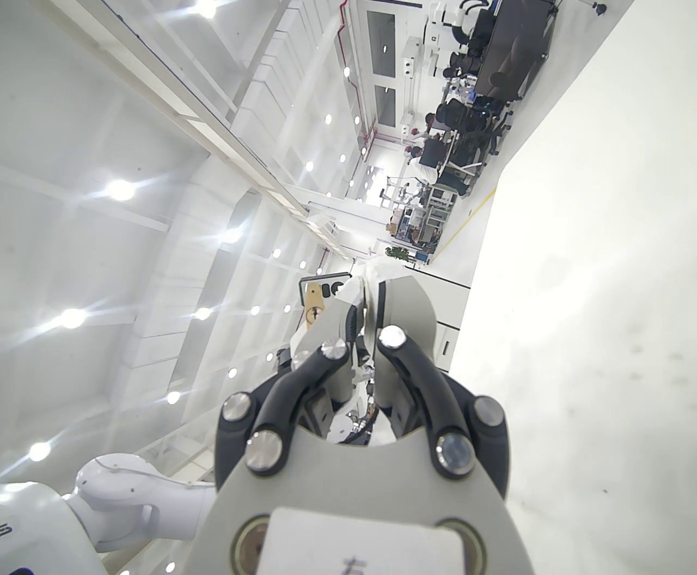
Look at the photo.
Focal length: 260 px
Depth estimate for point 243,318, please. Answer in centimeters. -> 489.3 centimeters
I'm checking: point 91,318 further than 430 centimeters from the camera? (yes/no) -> no
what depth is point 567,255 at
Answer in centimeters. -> 26.8 centimeters
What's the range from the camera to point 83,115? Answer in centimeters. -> 203.4 centimeters
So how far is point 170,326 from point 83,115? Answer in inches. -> 100.6 inches
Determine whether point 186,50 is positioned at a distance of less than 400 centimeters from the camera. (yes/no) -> yes
